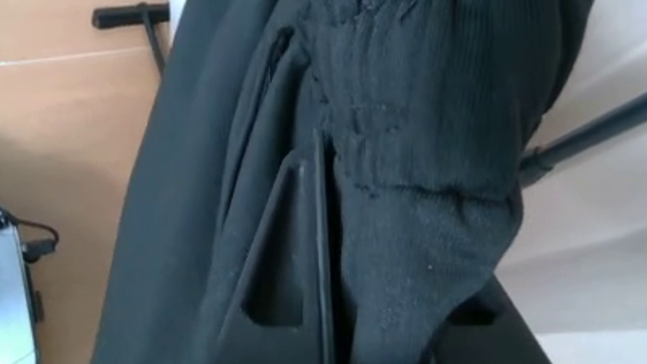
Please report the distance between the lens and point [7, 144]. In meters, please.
1.069 meters

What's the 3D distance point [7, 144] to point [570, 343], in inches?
45.3 inches

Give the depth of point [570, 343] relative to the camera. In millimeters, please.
893 millimeters

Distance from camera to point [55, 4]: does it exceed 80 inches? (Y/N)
N

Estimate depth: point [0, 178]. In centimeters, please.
104.4 centimeters

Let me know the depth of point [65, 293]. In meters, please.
1.042 meters

